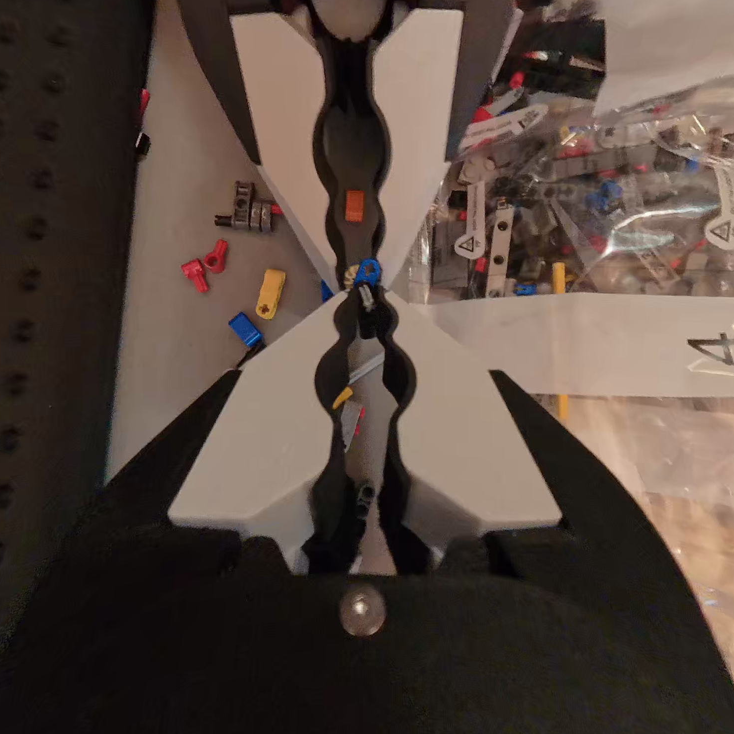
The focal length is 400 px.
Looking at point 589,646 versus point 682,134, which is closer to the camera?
point 589,646

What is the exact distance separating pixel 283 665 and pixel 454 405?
0.054 metres

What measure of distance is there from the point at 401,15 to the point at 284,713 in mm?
157

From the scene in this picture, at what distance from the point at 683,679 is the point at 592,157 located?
19.3cm

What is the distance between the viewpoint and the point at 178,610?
0.171 feet

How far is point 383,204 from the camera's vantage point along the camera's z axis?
0.138 m

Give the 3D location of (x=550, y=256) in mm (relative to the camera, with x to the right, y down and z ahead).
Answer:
(84, -53, 180)

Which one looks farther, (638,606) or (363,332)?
(363,332)

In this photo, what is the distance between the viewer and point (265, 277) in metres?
0.182

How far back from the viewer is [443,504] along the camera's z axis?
6.9cm

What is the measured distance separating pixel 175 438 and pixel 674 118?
0.240 metres

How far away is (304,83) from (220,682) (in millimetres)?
138

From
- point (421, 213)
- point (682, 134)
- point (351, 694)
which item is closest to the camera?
point (351, 694)

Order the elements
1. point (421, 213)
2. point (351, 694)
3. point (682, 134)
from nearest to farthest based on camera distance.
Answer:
1. point (351, 694)
2. point (421, 213)
3. point (682, 134)

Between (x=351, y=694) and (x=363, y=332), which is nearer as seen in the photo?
(x=351, y=694)

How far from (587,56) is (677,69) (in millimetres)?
54

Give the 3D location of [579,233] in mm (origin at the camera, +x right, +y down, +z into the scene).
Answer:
(93, -60, 170)

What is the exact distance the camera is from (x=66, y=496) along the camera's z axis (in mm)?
171

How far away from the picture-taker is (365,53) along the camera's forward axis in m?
0.146

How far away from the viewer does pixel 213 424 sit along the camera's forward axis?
0.081 m

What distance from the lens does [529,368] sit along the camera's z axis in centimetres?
16.6

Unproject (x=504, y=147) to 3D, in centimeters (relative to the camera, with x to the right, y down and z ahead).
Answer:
(6.6, -10.7, 18.3)

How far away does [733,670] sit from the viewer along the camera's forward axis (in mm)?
157
